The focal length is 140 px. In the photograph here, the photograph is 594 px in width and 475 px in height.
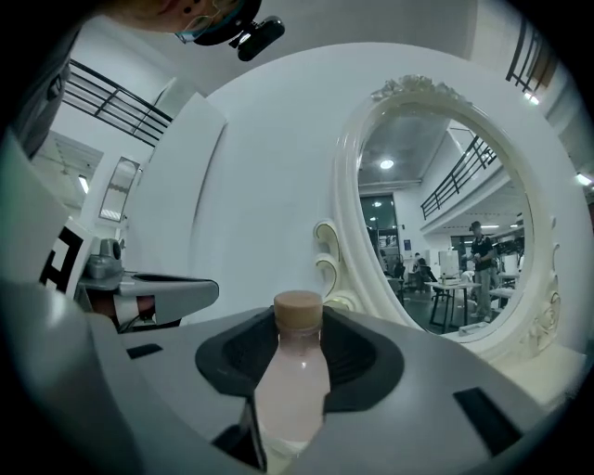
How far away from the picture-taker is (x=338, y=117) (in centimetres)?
32.7

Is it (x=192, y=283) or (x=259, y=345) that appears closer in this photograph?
(x=259, y=345)

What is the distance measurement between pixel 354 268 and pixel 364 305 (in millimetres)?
61

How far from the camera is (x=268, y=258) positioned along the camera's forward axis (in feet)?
1.09

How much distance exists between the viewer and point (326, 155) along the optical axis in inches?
12.59

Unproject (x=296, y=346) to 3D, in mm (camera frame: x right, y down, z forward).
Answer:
(-1, 80, 87)

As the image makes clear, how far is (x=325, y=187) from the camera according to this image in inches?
12.03

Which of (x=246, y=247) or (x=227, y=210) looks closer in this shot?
(x=246, y=247)

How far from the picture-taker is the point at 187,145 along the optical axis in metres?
0.45

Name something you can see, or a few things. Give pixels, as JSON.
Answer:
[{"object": "bottle", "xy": [292, 372]}]

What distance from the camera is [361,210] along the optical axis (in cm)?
22.1

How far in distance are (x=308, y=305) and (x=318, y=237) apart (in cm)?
17.5

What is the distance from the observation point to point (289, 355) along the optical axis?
8.8 cm

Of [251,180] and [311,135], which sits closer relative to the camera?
[311,135]

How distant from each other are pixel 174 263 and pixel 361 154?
689 millimetres

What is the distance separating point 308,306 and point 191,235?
0.62 m

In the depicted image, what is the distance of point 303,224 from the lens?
0.31 meters

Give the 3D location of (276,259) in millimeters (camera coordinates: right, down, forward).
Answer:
(-51, 54, 324)
